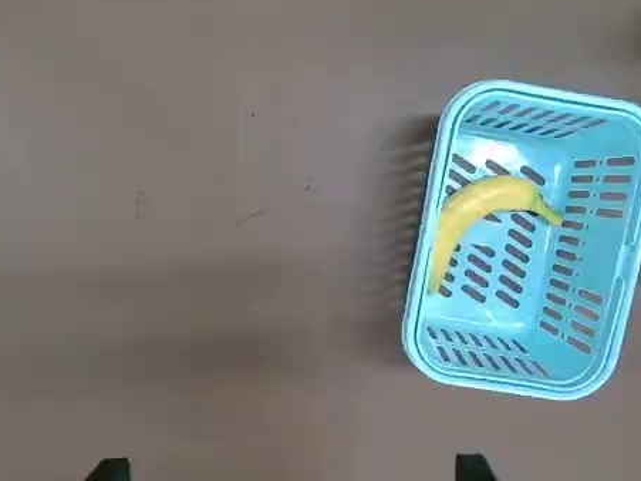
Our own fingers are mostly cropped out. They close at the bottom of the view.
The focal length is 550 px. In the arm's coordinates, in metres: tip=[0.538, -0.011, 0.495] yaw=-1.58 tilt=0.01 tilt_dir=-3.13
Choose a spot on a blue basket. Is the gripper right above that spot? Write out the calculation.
Blue basket: pixel (529, 372)
Where the gripper would land: (322, 262)
Gap right in the image ≈ 0.206 m
Gap up in the image ≈ -0.100 m
Image right, in the arm's axes = (cos(yaw), sin(yaw)) = (cos(-1.58), sin(-1.58)) = (-0.009, -1.000)
Image up, in the arm's axes = (-sin(yaw), cos(yaw)) = (1.000, -0.009)
Move = gap right · image right + gap up · image up = 0.206 · (-0.009, -1.000) + (-0.100) · (1.000, -0.009) = (-0.102, -0.205) m
New position = tip + move = (0.538, -0.011) + (-0.102, -0.205) = (0.436, -0.216) m
Distance to move = √((-0.102)² + (-0.205)²) = 0.229 m
Lined up (within 0.02 m)? 0.229 ≥ 0.02, so no
